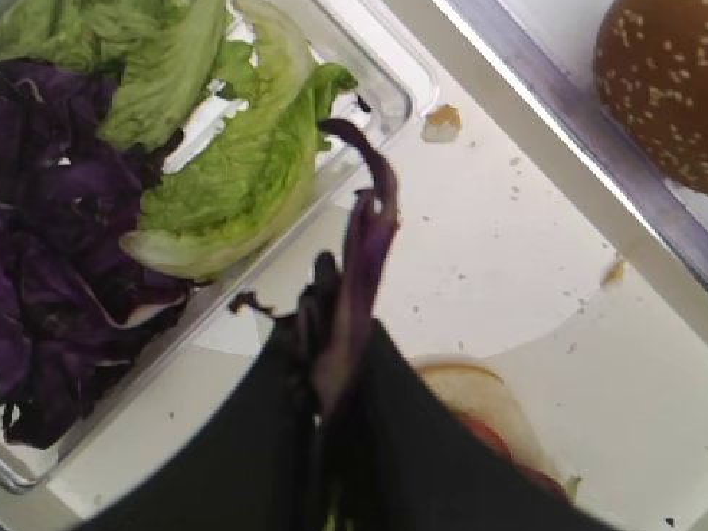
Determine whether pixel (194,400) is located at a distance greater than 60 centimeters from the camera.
no

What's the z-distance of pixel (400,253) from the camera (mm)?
Roughly 290 millimeters from the viewpoint.

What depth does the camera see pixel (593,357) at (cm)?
That's 30.5 centimeters.

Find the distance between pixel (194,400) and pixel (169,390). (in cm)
Looks like 1.1 centimeters.

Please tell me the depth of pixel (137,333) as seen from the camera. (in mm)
Close to 263 millimeters.

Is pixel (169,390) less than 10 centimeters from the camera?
no

